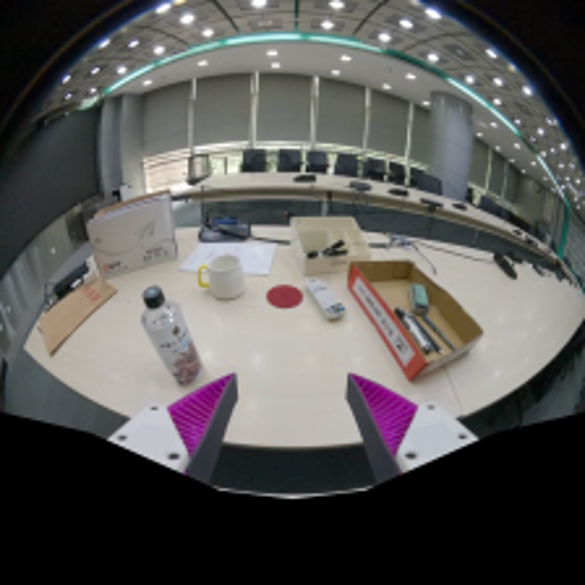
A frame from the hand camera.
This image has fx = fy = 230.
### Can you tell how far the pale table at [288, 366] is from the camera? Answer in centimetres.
Maybe 41.2 centimetres.

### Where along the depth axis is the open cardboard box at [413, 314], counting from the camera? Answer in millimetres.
Looks like 517 millimetres.

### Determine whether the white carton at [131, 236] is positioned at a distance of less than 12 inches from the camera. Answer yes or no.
no

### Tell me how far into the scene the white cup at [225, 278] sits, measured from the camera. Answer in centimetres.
Maybe 52.0 centimetres.

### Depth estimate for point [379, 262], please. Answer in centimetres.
The camera is 60.4 centimetres from point [379, 262].

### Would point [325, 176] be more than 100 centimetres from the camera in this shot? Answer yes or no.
yes

